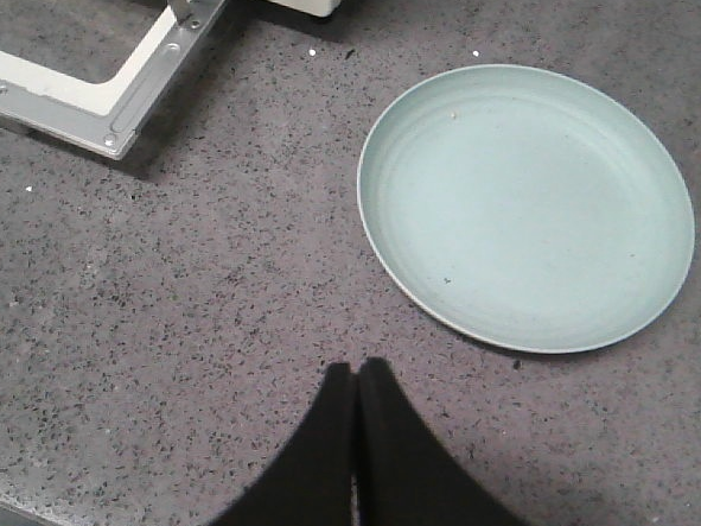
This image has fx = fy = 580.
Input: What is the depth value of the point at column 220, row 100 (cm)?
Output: 40 centimeters
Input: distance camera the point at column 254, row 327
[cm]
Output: 33 centimeters
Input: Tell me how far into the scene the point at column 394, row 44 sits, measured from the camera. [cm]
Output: 43 centimeters
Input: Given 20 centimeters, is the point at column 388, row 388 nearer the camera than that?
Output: yes
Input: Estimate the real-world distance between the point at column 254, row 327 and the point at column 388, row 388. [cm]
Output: 24 centimeters
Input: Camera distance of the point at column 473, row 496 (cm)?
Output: 7 centimeters
